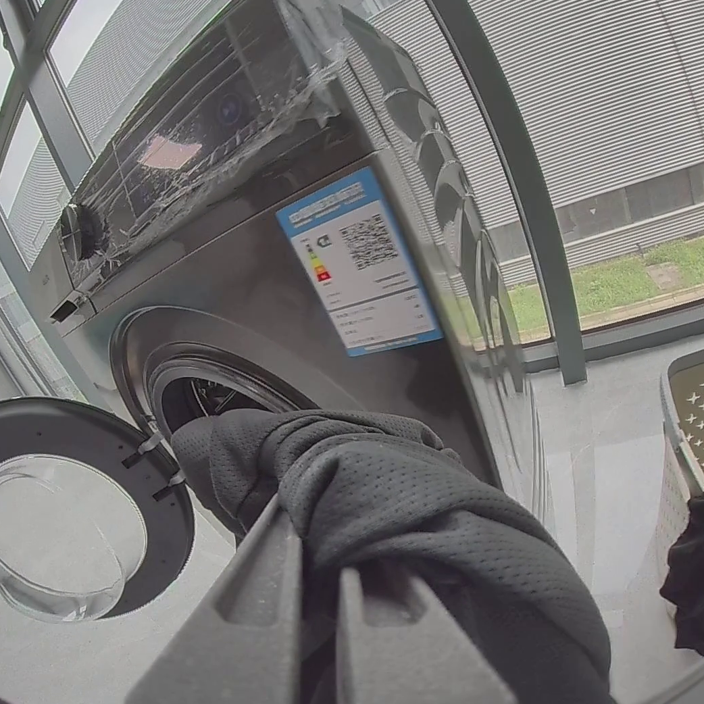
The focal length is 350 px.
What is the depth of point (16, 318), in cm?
290.2
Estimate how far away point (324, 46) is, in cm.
16.2
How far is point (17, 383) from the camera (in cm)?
299.2
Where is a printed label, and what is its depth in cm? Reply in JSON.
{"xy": [342, 232], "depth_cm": 19.7}
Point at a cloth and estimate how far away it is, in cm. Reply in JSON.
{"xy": [365, 488], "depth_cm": 7.1}
